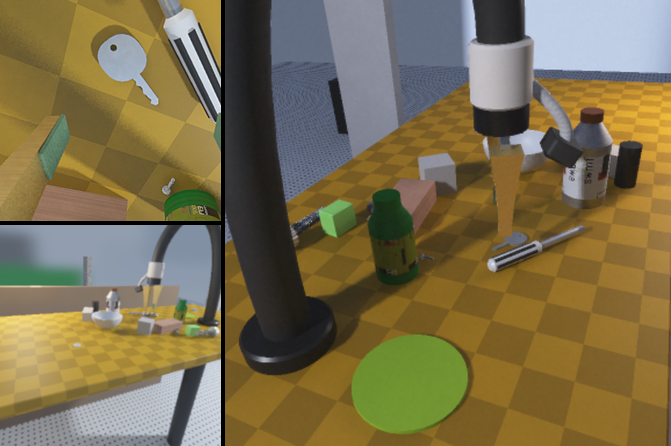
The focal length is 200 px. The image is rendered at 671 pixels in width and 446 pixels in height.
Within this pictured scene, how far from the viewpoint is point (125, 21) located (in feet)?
0.355

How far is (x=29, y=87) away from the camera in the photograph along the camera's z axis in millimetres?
141

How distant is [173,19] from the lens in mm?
90

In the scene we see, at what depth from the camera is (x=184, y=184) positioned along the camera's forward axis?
0.174m

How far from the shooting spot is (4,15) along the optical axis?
0.118 meters

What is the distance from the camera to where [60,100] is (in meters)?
0.144

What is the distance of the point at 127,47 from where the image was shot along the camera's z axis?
11.3 cm

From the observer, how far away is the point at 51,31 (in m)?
0.118

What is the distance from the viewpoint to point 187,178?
6.64 inches

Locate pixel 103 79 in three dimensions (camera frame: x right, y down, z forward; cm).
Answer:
(-0.4, -2.0, 12.9)
